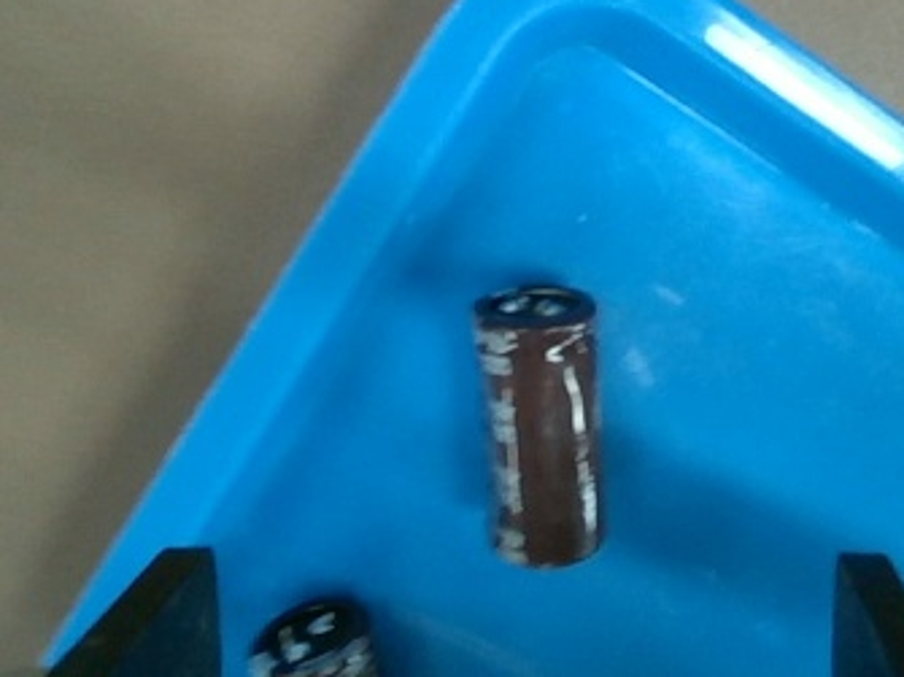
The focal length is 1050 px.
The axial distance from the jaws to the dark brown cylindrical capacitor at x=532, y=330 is 0.07 m.
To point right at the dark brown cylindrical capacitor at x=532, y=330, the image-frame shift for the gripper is up.
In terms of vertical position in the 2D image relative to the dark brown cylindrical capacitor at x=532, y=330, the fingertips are further down.
